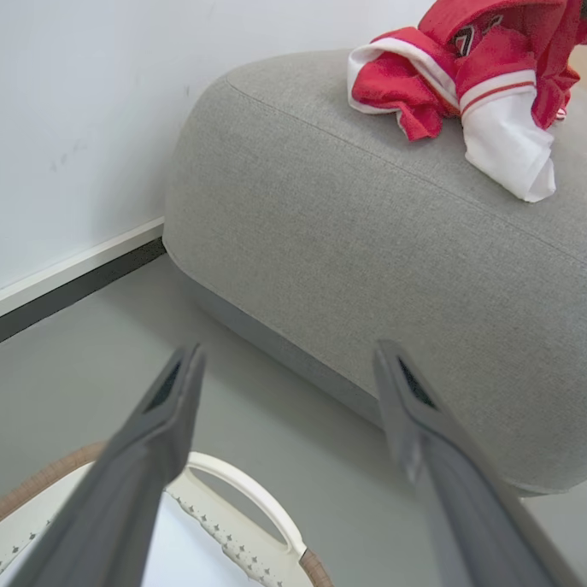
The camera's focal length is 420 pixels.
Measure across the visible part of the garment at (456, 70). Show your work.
Real size: about 19.3 cm
Edges: (365, 46), (567, 101)
Size in the image = sqrt((567 - 365)^2 + (101 - 46)^2) = 209 px
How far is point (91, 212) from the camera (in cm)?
53.7
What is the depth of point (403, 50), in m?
0.357
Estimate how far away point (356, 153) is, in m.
0.377
